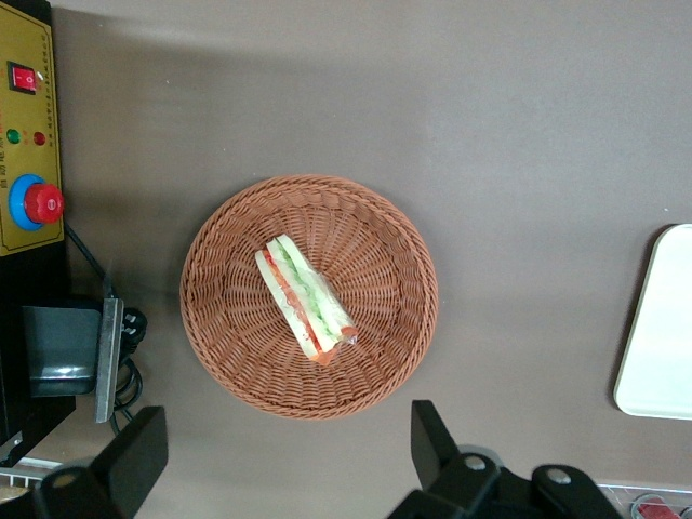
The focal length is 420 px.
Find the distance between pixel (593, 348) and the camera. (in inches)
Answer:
22.0 in
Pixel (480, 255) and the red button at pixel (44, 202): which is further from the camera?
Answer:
pixel (480, 255)
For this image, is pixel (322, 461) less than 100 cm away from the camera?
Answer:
yep
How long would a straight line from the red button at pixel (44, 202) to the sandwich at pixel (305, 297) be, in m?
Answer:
0.284 m
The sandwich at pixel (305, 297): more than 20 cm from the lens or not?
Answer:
yep
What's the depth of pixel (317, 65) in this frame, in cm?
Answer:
47.3 cm
